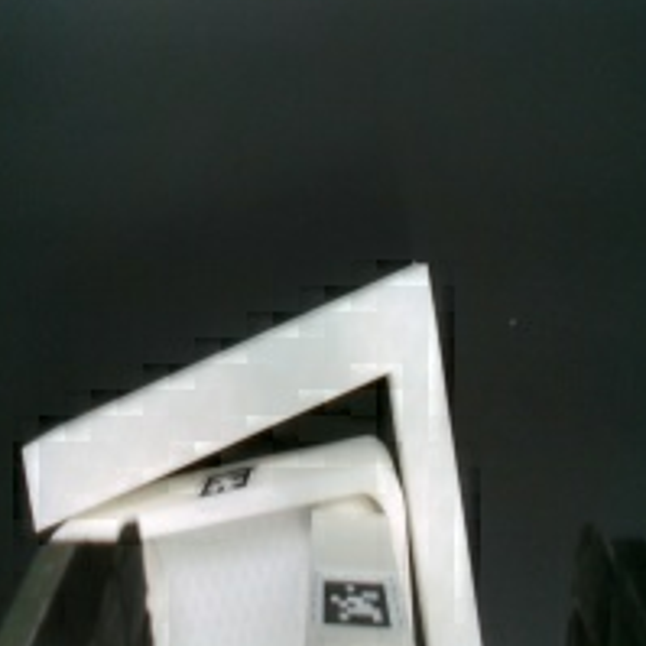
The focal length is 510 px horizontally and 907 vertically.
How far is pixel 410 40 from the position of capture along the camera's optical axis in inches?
9.17

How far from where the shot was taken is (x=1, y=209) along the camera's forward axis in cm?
23.8

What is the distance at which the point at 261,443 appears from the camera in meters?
0.24

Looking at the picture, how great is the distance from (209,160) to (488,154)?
0.421ft

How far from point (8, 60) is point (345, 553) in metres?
0.20

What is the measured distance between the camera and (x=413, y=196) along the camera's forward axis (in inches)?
9.26

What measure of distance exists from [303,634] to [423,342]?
9.6 centimetres

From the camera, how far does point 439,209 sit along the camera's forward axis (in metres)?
0.23

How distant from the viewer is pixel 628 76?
232 millimetres

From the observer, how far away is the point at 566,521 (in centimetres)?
24.0

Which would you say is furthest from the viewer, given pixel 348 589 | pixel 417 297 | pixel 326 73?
pixel 326 73

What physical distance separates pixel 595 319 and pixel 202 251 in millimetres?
182

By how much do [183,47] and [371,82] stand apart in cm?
8.7

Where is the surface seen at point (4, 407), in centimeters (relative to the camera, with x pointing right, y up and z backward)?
(-14.7, -2.2, -24.1)

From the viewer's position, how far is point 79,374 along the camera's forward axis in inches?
9.45

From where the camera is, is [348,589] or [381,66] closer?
[348,589]

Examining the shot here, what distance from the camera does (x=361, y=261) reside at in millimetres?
237

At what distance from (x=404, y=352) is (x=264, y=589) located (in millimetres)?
92

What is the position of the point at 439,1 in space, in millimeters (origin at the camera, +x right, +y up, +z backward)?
(53, 82, -232)

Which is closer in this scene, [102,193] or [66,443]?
[66,443]

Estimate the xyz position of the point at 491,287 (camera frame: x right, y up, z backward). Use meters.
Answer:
(0.078, 0.009, -0.236)

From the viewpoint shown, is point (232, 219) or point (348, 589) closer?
point (348, 589)

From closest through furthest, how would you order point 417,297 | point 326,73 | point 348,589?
point 348,589
point 417,297
point 326,73
